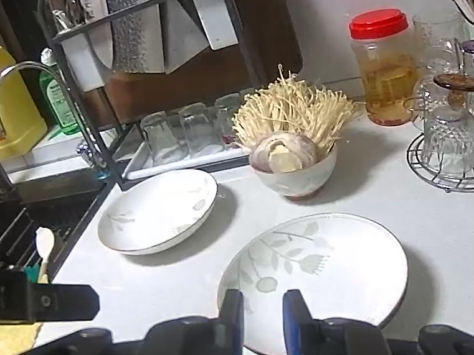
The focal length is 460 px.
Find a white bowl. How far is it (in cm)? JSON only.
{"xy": [294, 185], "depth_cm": 56.7}
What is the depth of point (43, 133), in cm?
104.0
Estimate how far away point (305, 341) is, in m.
0.097
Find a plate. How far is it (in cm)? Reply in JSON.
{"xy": [165, 207], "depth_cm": 68.0}
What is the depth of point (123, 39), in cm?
64.1
